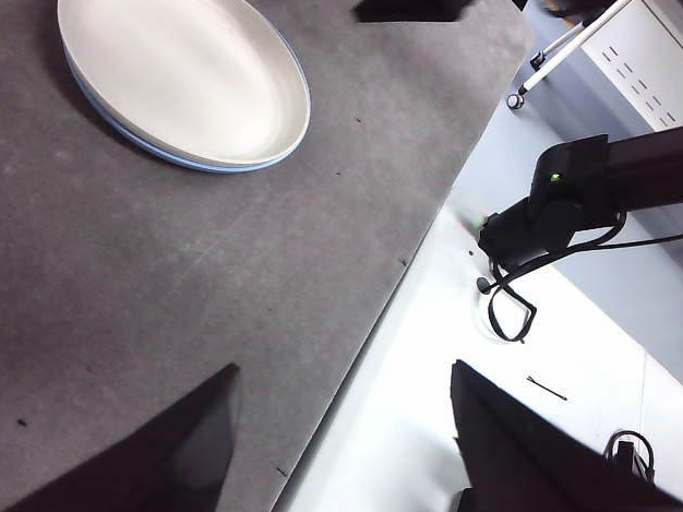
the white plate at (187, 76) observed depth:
0.422 metres
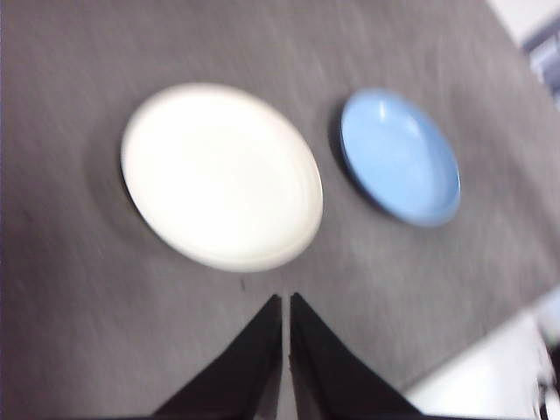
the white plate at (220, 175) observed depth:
0.405 metres
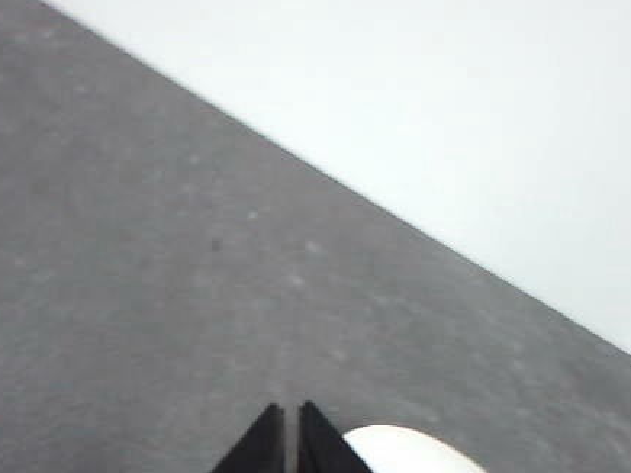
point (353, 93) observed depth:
0.725 metres
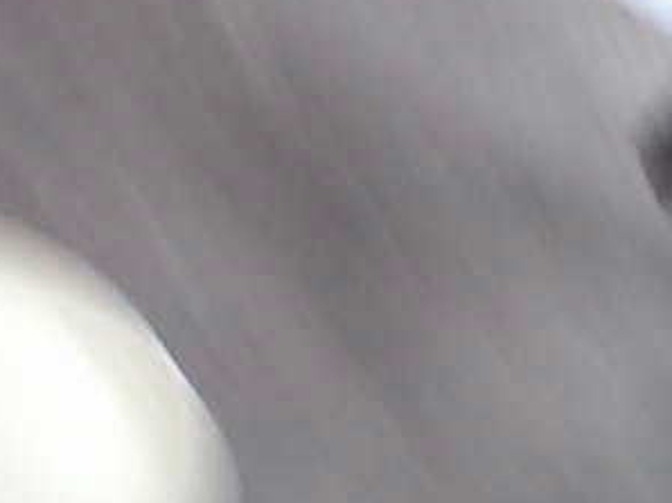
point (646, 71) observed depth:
0.899 metres
